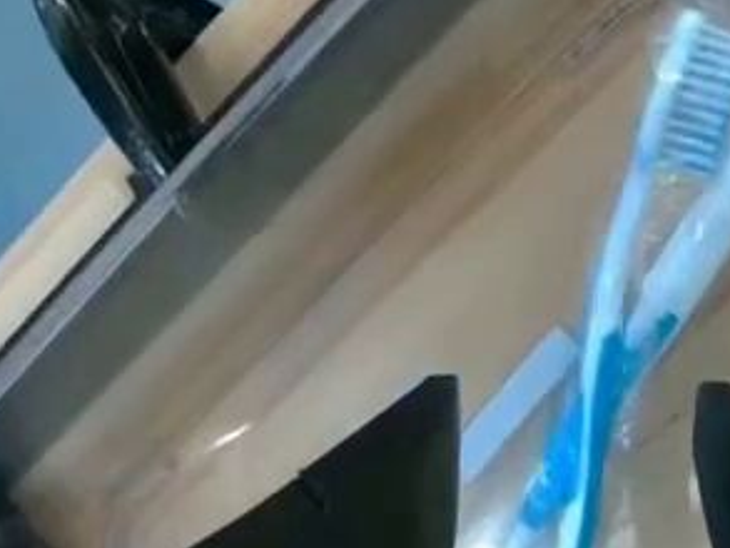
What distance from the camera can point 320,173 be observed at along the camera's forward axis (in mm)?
183

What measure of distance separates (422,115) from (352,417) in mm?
71

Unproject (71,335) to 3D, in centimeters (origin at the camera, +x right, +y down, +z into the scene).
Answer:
(-6.7, 1.4, 20.2)

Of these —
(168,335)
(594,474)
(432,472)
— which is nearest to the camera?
(432,472)

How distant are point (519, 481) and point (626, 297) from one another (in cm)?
4.6

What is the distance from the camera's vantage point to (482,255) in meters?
0.180

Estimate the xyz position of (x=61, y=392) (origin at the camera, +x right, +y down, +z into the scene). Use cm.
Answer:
(-7.2, 2.9, 21.1)

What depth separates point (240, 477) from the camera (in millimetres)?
202

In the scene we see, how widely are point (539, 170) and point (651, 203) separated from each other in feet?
0.086

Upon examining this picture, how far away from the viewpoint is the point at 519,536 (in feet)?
0.559

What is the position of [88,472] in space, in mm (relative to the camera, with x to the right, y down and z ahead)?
(-68, 50, 215)

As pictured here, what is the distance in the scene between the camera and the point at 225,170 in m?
0.185

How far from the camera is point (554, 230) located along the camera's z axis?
6.90 inches

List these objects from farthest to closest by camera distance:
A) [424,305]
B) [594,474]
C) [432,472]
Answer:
1. [424,305]
2. [594,474]
3. [432,472]

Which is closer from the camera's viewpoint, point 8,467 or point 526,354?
point 526,354

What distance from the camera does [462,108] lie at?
0.181 metres

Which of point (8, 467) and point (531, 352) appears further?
point (8, 467)

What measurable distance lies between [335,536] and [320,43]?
0.120 meters

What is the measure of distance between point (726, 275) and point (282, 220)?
10.0 cm

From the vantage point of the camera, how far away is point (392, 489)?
0.075m

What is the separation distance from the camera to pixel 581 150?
174 millimetres

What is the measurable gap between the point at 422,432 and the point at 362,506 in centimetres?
1.8

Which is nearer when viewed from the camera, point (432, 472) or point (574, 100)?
point (432, 472)
